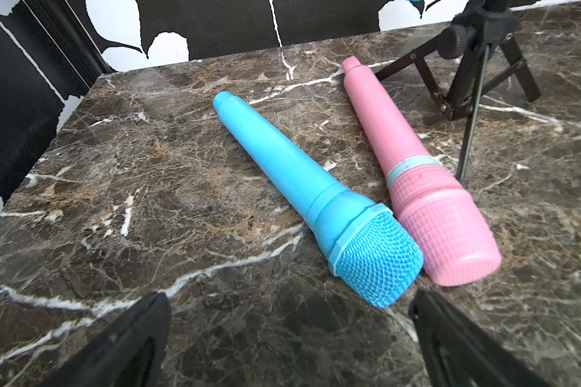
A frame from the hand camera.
Laterally, the blue microphone near <298, 188> lies away from the gripper tips by 5 mm right.
The remaining forward travel before the fingers are even with the blue microphone near <298, 188> is 85 mm.
